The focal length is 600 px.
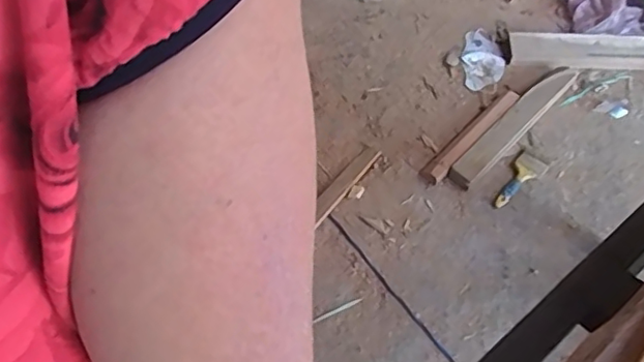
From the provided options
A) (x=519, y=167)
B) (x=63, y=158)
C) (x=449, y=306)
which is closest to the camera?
(x=63, y=158)

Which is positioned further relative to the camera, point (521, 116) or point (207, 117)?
point (521, 116)

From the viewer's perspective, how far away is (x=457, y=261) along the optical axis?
4.391 ft

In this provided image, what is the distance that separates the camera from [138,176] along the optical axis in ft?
0.509

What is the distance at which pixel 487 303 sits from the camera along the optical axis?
1.272m

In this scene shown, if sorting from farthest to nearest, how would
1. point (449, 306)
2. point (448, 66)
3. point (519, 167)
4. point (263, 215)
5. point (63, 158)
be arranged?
point (448, 66)
point (519, 167)
point (449, 306)
point (263, 215)
point (63, 158)

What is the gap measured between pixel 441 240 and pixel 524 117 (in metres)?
0.432

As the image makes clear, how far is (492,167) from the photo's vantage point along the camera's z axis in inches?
59.03

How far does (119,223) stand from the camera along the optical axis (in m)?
0.162

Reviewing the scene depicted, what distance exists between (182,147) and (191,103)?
1.1cm

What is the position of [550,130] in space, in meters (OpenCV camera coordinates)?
(0.592, -0.130, 1.549)

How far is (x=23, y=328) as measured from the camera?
0.625ft

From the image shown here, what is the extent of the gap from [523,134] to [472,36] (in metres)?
0.408

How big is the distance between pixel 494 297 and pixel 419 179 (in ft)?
1.128

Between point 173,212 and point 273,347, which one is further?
point 273,347

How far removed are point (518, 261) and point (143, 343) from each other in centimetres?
125.3

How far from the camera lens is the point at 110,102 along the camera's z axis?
0.490 ft

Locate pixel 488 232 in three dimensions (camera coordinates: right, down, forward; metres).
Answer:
(0.386, 0.119, 1.386)

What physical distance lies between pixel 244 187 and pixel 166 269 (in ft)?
0.105

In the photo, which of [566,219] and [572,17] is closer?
[566,219]

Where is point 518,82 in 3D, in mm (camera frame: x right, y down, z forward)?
(562, -283, 1709)

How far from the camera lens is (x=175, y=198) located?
15.9cm

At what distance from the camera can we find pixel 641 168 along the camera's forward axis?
149.9 centimetres
